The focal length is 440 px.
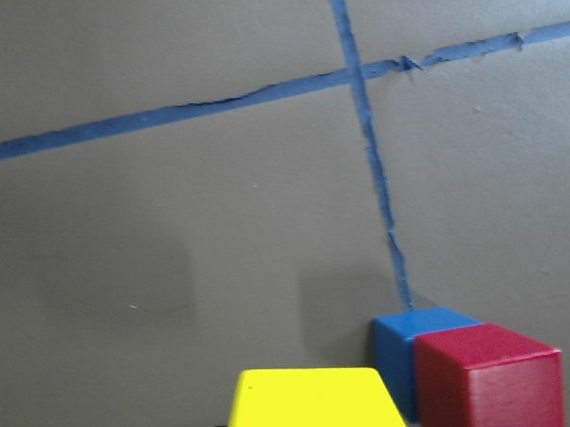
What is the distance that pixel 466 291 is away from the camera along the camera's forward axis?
299 mm

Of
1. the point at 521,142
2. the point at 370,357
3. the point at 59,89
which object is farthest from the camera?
the point at 521,142

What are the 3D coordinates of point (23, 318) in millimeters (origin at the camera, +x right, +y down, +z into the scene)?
(-147, 59, 244)

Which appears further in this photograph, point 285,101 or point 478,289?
point 478,289

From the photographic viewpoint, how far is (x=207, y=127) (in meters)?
0.264

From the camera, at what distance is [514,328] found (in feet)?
1.004

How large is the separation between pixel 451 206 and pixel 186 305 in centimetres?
18.5

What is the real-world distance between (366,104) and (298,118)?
4.7 centimetres

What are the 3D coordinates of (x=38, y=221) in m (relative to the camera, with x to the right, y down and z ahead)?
(-0.139, 0.005, 0.246)

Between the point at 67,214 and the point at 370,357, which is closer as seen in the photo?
the point at 67,214

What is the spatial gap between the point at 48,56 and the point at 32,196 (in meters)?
0.080

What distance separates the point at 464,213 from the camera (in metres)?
0.299

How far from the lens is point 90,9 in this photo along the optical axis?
251 mm

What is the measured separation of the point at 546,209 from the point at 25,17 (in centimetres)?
35.6

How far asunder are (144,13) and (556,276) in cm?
32.6

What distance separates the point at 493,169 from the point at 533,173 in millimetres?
32

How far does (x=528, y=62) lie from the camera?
0.309 meters

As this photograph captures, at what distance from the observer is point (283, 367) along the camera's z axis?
27.4cm

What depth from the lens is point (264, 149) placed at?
0.890ft

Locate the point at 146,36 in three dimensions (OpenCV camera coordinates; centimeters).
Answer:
(-8.2, -10.5, 25.7)

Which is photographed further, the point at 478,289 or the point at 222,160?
the point at 478,289

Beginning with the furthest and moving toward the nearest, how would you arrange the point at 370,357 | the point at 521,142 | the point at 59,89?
the point at 521,142, the point at 370,357, the point at 59,89

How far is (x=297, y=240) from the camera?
27.5 cm
